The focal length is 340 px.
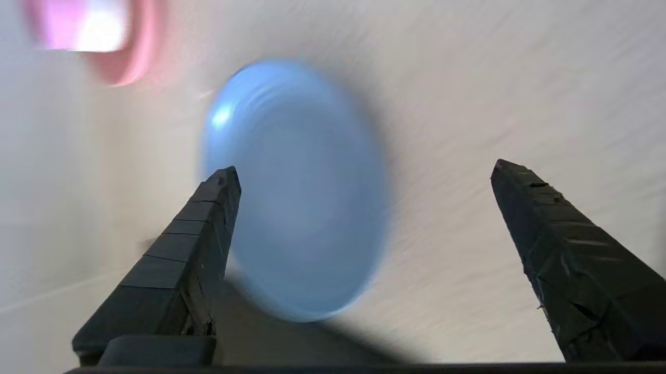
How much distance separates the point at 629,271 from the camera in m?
0.070

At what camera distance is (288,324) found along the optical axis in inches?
12.06

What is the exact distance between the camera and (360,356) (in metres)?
0.263

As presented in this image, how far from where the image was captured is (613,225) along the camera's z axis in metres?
0.152

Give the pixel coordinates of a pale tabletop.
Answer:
(520,94)

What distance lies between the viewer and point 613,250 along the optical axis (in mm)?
75

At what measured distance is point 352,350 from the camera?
27.1 centimetres

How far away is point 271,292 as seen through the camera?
307 mm

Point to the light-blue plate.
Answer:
(296, 191)

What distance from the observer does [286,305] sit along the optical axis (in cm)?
29.7

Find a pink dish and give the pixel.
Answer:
(144, 43)
